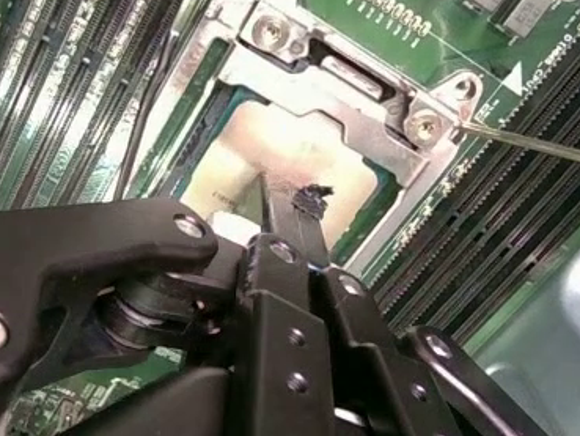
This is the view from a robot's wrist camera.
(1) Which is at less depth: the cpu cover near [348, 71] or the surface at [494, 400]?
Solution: surface at [494, 400]
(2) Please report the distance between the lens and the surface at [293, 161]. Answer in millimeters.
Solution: 160
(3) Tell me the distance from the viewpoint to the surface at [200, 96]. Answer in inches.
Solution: 6.1
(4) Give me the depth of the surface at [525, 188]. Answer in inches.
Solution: 6.9
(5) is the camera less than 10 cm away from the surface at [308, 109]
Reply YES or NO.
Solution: NO
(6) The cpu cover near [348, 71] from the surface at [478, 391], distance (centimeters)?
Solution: 8.1
